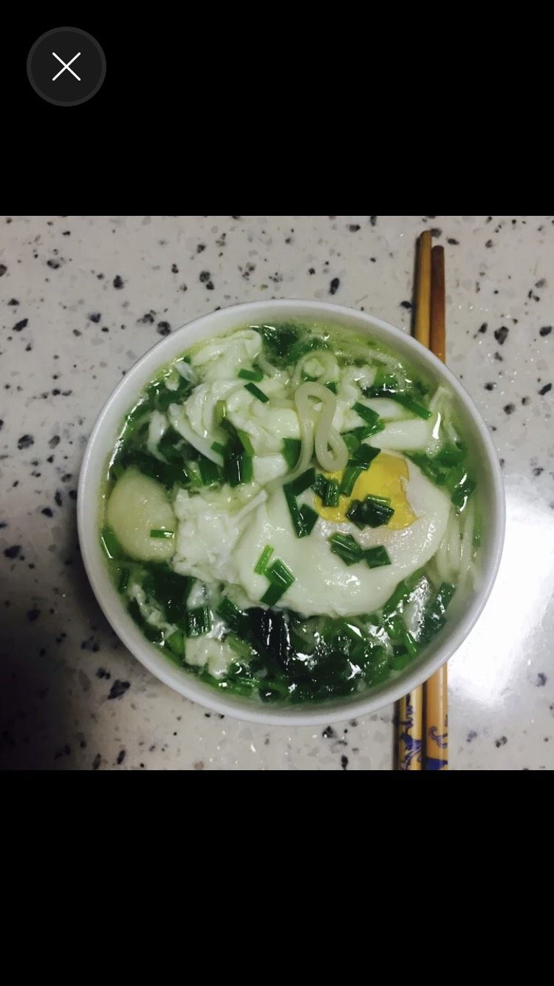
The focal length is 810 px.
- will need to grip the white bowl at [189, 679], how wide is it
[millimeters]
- 152 mm
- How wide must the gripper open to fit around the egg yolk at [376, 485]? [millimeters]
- 35 mm
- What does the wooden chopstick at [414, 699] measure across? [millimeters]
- 7 mm
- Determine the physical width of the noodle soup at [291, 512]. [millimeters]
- 140 mm
